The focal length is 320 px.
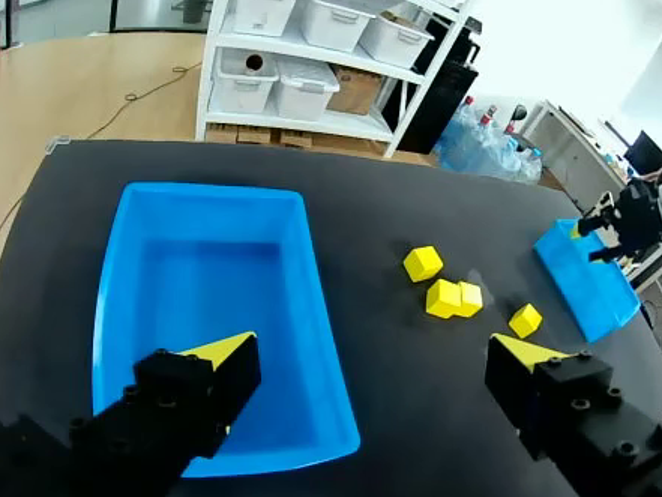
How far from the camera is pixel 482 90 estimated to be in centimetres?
208.0

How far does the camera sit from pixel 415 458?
0.238 meters

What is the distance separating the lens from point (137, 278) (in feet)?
0.841

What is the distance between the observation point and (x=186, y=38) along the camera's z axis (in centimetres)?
202.0

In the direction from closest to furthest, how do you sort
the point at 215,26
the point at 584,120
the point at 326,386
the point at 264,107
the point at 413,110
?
1. the point at 326,386
2. the point at 215,26
3. the point at 264,107
4. the point at 413,110
5. the point at 584,120

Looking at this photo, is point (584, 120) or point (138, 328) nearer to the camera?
point (138, 328)

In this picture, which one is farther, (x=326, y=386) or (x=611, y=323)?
(x=611, y=323)

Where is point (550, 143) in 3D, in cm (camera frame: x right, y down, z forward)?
(219.9, -104.4, 250.8)

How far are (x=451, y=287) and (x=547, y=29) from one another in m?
2.688

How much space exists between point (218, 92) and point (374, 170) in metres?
1.231

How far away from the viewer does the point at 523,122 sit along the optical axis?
2311 millimetres

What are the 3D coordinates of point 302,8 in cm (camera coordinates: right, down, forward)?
(-18.4, -117.3, 123.2)

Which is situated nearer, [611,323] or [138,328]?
[138,328]

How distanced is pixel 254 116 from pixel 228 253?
132.1 centimetres

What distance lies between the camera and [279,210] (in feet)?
0.981

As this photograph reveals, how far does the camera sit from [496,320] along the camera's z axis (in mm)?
369

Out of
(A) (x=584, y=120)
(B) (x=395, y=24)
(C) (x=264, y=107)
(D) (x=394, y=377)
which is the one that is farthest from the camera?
(A) (x=584, y=120)

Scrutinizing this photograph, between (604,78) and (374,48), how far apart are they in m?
2.750

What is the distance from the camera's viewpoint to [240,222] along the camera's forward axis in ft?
0.987

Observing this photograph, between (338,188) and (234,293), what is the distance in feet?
0.700

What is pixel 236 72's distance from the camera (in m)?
1.228

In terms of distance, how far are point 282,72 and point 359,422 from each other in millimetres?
1459

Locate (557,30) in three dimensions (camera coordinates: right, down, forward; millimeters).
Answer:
(1807, -1776, 1618)
